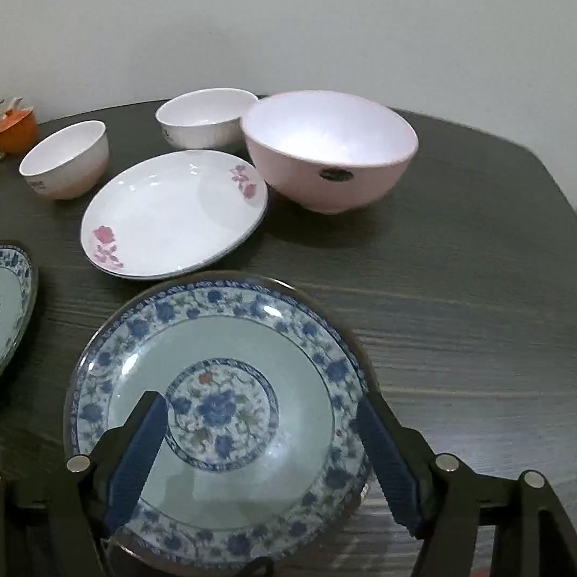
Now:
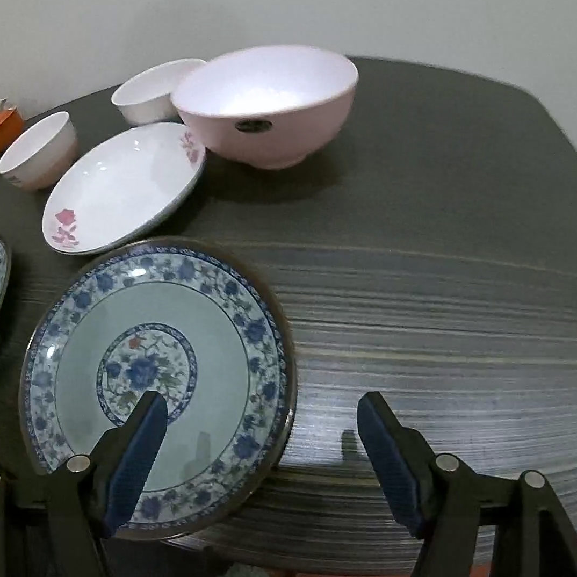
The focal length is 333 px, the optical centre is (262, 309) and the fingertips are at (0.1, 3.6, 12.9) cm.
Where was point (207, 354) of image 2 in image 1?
[286, 391]
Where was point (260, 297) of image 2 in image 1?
[342, 339]
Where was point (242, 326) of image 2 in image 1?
[322, 365]
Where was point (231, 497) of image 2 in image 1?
[331, 525]
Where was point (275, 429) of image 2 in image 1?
[367, 459]
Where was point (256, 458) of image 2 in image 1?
[350, 487]
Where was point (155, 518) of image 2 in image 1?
[246, 555]
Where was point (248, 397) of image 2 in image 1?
[333, 432]
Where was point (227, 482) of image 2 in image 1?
[323, 512]
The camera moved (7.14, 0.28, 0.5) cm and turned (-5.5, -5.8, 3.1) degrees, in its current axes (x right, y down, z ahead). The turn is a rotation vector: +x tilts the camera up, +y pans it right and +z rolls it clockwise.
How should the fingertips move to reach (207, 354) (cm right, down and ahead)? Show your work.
In image 1: (286, 391)
Lens distortion: small
Without the rotation = (286, 391) rotated by (5.5, 5.8, -3.1) degrees = (323, 356)
Parallax in x = 323 - 207 = 116 px
Pixels from centre = 323 - 262 = 61 px
Depth = (focal length * move right - pixels from centre * move ahead) / parallax = (333 * 7.14 - 61 * 0.5) / 116 = (2377.62 - 30.5) / 116 = 2347.12 / 116 = 20.2 cm
Right of the camera = (x - centre x) * depth / focal length = (207 - 262) * 20.2 / 333 = -3.3 cm
Down from the camera = (y - centre y) * depth / focal length = (354 - 309) * 20.2 / 333 = 2.7 cm
From the fingertips = (right, down, depth) - fingertips = (-3.3, 2.7, 20.2) - (0.1, 3.6, 12.9) = (-3.4, -0.9, 7.3) cm
If I closed now, would that point be between the fingertips? no
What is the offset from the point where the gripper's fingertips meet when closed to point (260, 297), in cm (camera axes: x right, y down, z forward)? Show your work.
In image 1: (342, 339)
Lens distortion: small
Without the rotation = (342, 339) rotated by (5.5, 5.8, -3.1) degrees = (379, 302)
Parallax in x = 379 - 260 = 119 px
Pixels from centre = 379 - 262 = 117 px
Depth = (focal length * move right - pixels from centre * move ahead) / parallax = (333 * 7.14 - 117 * 0.5) / 119 = (2377.62 - 58.5) / 119 = 2319.12 / 119 = 19.5 cm
Right of the camera = (x - centre x) * depth / focal length = (260 - 262) * 19.5 / 333 = -0.1 cm
Down from the camera = (y - centre y) * depth / focal length = (297 - 309) * 19.5 / 333 = -0.7 cm
From the fingertips = (right, down, depth) - fingertips = (-0.1, -0.7, 19.5) - (0.1, 3.6, 12.9) = (-0.2, -4.3, 6.6) cm
If I closed now, would that point be between the fingertips? no
